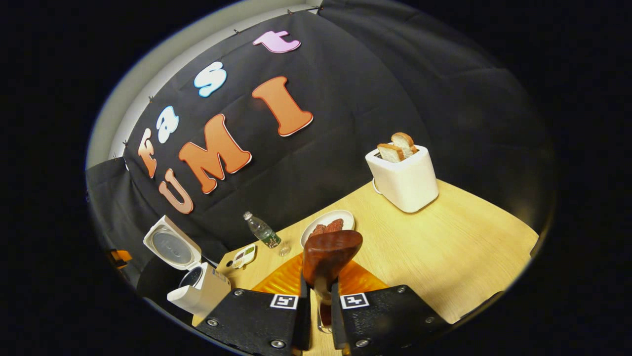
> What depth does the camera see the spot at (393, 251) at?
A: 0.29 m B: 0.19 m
A
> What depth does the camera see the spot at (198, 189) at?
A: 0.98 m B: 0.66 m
B
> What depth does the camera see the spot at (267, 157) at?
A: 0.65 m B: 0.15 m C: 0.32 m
A
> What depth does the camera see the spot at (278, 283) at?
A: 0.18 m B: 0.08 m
B
